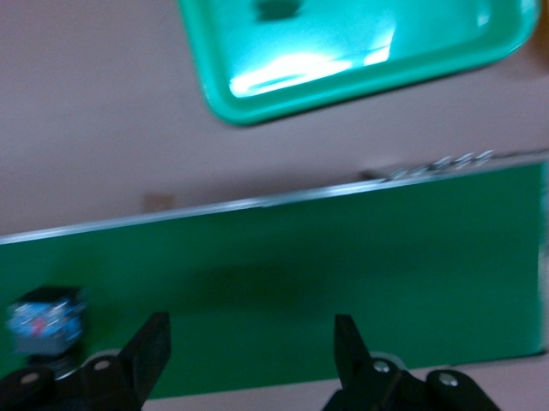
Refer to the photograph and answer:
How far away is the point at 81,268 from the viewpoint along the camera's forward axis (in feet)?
0.801

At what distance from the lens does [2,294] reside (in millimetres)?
251

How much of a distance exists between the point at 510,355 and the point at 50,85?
437 millimetres

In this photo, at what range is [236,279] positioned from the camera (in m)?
0.242

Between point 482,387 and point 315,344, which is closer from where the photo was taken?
point 315,344

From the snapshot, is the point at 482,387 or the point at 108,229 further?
the point at 482,387

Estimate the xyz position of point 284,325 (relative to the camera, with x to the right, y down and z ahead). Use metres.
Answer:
(0.006, 0.090, 0.250)

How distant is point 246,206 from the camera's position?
0.230m

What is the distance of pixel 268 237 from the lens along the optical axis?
0.234m

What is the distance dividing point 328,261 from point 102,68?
247 mm

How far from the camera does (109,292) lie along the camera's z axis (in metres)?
0.248

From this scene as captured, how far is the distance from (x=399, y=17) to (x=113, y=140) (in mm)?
262

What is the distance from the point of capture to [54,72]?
28.2cm

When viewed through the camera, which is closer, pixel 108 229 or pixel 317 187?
pixel 108 229

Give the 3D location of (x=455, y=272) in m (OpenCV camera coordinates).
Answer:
(0.129, 0.048, 0.238)

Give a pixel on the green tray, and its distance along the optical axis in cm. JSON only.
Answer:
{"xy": [342, 59], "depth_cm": 27.1}

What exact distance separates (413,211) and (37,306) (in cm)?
26.7

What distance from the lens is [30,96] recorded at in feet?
0.942
